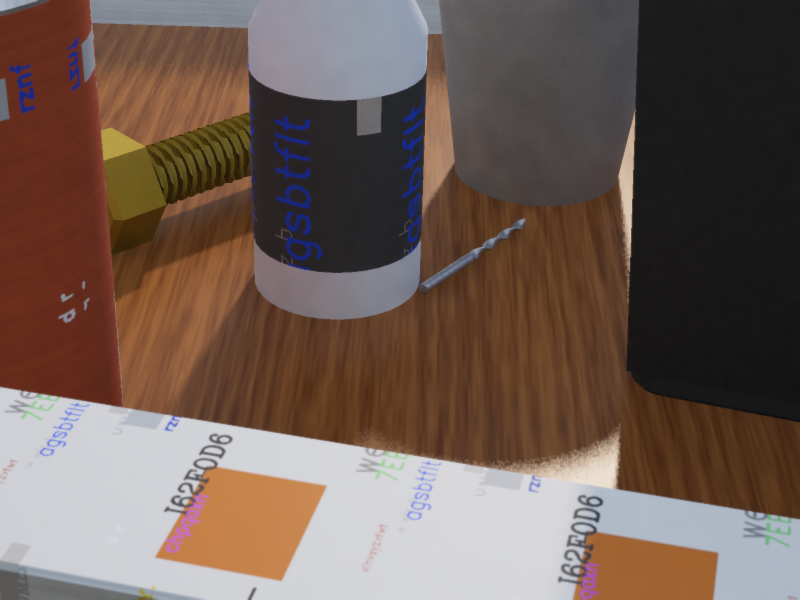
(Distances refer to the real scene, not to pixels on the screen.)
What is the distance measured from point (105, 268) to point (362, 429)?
0.253 feet

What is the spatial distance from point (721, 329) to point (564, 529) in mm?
171

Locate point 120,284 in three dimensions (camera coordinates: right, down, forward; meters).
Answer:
(-0.081, -0.004, 0.448)

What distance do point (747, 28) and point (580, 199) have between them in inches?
7.79

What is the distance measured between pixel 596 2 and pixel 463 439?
0.146 metres

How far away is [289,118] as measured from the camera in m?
0.406

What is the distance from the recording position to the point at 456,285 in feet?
1.482

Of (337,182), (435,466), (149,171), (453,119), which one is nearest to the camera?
(435,466)

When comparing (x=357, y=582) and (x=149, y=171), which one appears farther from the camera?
(x=149, y=171)

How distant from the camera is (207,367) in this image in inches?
16.19

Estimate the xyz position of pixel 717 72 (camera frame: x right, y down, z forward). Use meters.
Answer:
(0.064, -0.046, 0.313)

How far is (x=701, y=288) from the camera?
36.7 centimetres

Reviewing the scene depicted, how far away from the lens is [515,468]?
1.233 feet

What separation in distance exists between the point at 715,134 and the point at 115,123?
0.903 ft

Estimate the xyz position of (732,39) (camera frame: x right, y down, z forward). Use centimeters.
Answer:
(6.5, -5.1, 30.6)

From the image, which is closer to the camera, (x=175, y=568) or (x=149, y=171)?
(x=175, y=568)

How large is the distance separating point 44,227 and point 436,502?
14.4cm

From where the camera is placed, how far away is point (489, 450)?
382 millimetres

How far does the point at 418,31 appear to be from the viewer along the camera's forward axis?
407mm

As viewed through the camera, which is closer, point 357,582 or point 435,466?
point 357,582

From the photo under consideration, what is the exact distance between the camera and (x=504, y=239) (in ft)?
1.553

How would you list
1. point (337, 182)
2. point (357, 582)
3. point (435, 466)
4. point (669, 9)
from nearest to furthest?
1. point (357, 582)
2. point (435, 466)
3. point (669, 9)
4. point (337, 182)

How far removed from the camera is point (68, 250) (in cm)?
33.9
